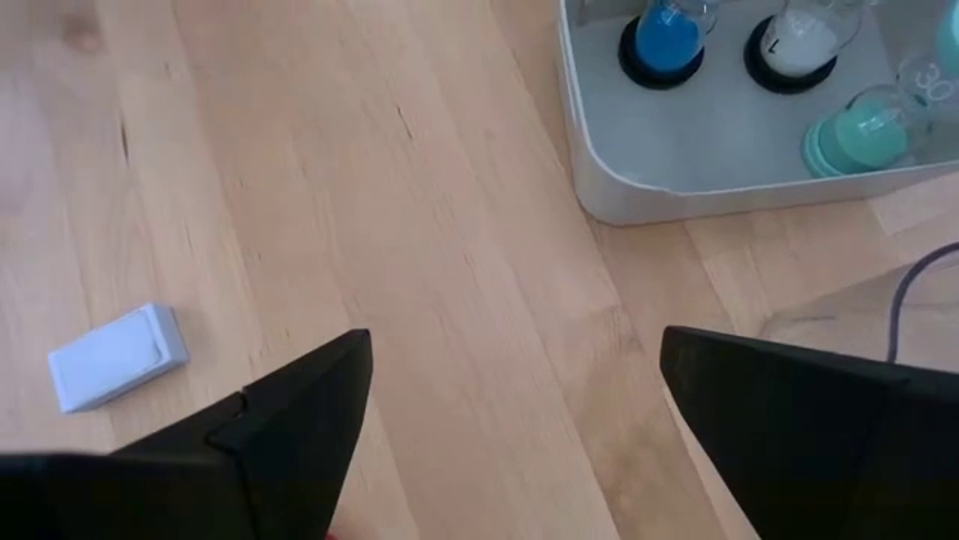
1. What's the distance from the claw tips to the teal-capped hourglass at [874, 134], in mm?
About 226 mm.
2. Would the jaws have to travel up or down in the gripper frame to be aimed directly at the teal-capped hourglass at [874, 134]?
Up.
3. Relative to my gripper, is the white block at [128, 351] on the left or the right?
Left.
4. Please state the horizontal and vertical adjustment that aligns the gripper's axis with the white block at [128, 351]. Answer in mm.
Left: 195 mm / down: 74 mm.
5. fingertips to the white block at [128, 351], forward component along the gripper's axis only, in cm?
About 12.7 cm.
